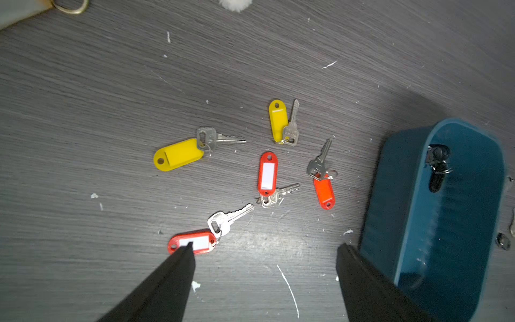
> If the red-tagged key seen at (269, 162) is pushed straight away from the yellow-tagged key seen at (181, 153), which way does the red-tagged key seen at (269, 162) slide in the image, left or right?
right
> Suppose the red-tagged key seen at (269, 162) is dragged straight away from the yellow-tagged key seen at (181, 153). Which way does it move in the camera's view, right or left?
right
